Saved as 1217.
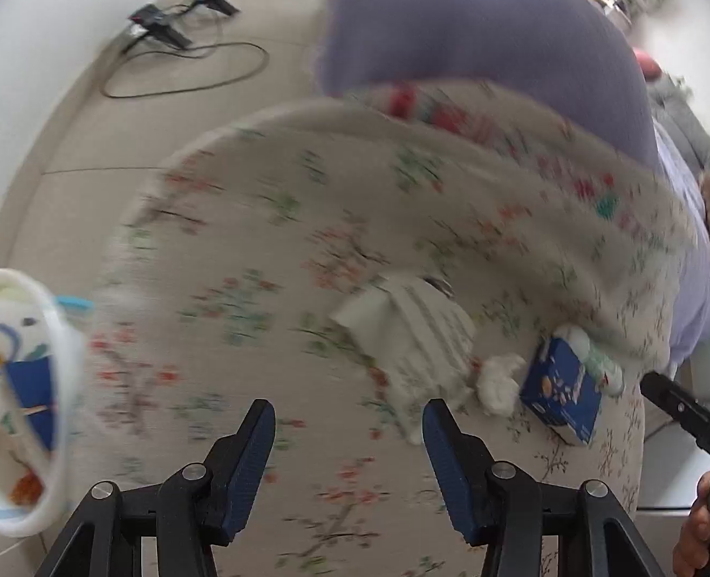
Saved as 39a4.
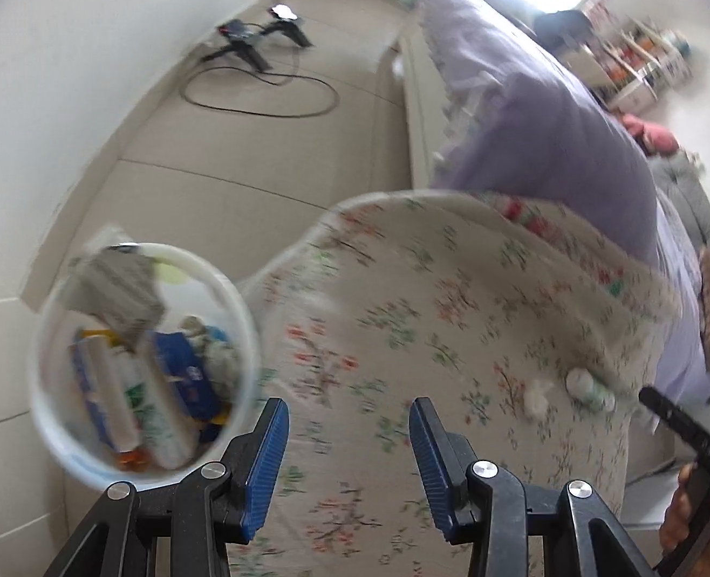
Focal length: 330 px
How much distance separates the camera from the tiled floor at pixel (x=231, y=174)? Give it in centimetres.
The camera is 63.5 centimeters from the tiled floor at pixel (x=231, y=174).
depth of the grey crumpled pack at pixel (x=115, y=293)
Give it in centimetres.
20.3 centimeters from the camera.
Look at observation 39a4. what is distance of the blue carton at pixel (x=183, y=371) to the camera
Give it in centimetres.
Roughly 21.8 centimeters from the viewpoint.
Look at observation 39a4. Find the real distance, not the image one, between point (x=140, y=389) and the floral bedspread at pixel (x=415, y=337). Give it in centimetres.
It comes to 22.4 centimeters.
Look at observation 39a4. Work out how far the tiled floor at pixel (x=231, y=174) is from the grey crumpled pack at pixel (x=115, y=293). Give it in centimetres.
That's roughly 50.1 centimeters.
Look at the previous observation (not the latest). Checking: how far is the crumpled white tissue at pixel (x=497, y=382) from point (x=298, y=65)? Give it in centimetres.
The distance is about 91.7 centimeters.
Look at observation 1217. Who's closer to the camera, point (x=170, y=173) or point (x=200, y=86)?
The closer one is point (x=170, y=173).
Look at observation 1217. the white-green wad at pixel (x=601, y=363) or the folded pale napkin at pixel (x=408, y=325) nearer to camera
I'd say the folded pale napkin.
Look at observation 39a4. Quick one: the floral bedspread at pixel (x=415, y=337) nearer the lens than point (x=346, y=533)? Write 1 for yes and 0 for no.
0
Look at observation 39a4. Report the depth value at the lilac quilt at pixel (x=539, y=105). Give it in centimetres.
It's 21.1 centimeters away.
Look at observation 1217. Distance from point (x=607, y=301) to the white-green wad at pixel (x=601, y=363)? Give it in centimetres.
~6.6 centimeters
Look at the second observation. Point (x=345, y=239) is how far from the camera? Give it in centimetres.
27.3 centimeters or so.
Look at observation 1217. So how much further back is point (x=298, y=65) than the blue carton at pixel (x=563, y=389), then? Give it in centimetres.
It's 54.4 centimeters farther away.
